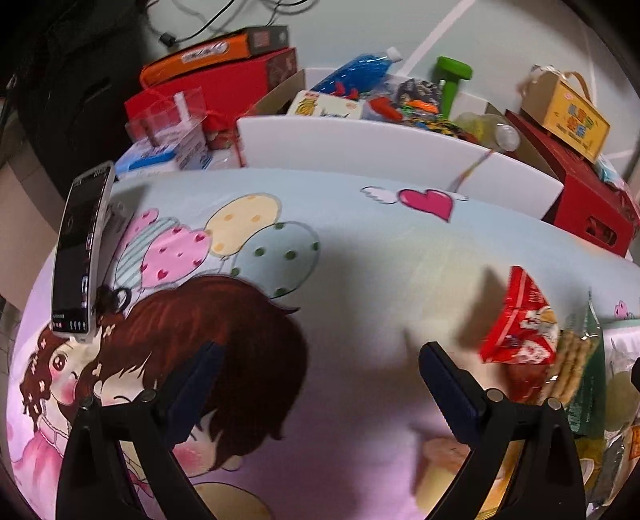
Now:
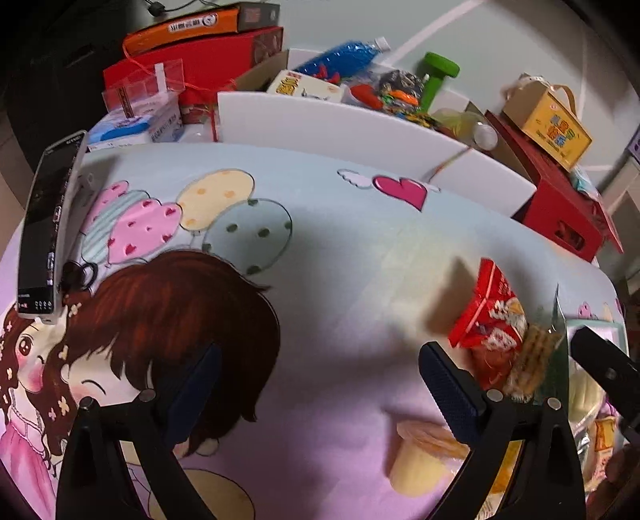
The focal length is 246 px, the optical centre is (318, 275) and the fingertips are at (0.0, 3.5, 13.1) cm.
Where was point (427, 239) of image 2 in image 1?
[455, 250]
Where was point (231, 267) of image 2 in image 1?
[259, 290]
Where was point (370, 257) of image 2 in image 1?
[398, 274]
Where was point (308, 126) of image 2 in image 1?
[329, 145]
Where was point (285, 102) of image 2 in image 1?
[304, 123]
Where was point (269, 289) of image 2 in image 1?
[297, 310]
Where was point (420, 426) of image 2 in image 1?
[447, 444]
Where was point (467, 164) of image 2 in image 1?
[491, 168]
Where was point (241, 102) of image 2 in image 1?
[262, 126]
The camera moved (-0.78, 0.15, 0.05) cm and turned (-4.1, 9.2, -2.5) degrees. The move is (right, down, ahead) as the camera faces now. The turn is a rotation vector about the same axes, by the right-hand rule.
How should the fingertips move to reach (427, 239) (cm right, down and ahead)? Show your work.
Same point in image 1: (455, 250)
Lens distortion: too large to triangulate
Depth ~ 18.1 cm
Right of the camera ~ 8.6 cm
Down from the camera ~ -2.8 cm
From the fingertips = (right, down, depth) - fingertips = (8.6, -2.8, 18.1) - (0.0, 3.5, 13.1) = (8.6, -6.3, 5.0) cm
Between the fingers? no
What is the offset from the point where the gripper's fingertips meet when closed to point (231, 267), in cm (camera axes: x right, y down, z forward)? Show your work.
Same point in image 1: (259, 290)
Lens distortion: too large to triangulate
Depth ~ 14.6 cm
Right of the camera ~ -5.5 cm
Down from the camera ~ -0.5 cm
From the fingertips = (right, down, depth) - fingertips = (-5.5, -0.5, 14.6) - (0.0, 3.5, 13.1) = (-5.5, -4.0, 1.5) cm
Between the fingers? no
